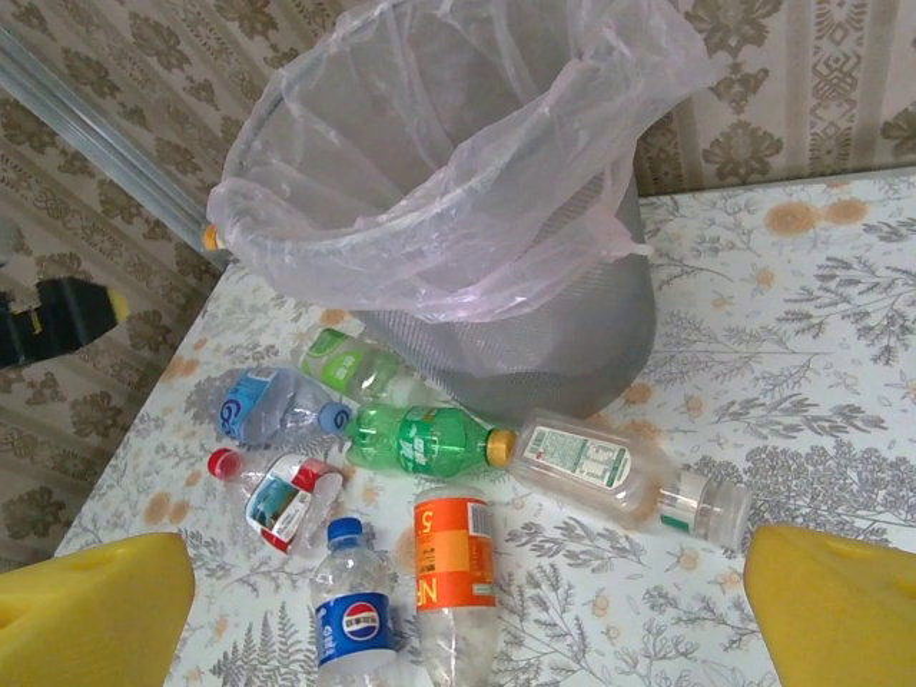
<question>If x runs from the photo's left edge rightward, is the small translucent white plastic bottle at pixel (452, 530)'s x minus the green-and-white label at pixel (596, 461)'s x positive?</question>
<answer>no</answer>
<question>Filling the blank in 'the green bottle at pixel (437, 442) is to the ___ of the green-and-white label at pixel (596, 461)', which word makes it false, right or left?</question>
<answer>right</answer>
